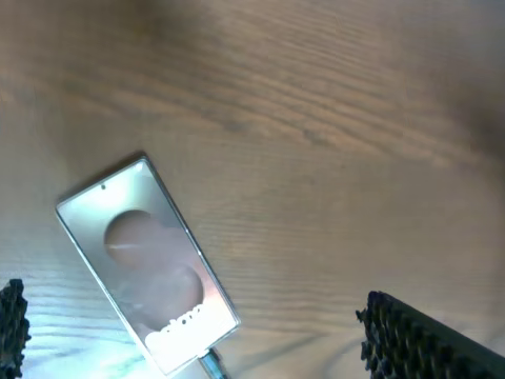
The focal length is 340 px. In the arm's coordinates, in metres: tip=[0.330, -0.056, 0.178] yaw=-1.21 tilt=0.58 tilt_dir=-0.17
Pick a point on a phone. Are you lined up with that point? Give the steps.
Phone: pixel (120, 217)
Where the gripper would land: (130, 240)
Gap right in the image ≈ -0.007 m
Gap up in the image ≈ 0.018 m
Image right, in the arm's axes = (cos(yaw), sin(yaw)) = (cos(-1.21), sin(-1.21)) = (0.353, -0.936)
Image up, in the arm's axes = (-sin(yaw), cos(yaw)) = (0.936, 0.353)
Move = gap right × image right + gap up × image up = -0.007 × (0.353, -0.936) + 0.018 × (0.936, 0.353) = (0.014, 0.013) m
New position = tip + move = (0.330, -0.056) + (0.014, 0.013) = (0.344, -0.043) m
Length of the move = √(0.014² + 0.013²) = 0.019 m
Lined up (within 0.02 m)? 0.019 < 0.02, so yes
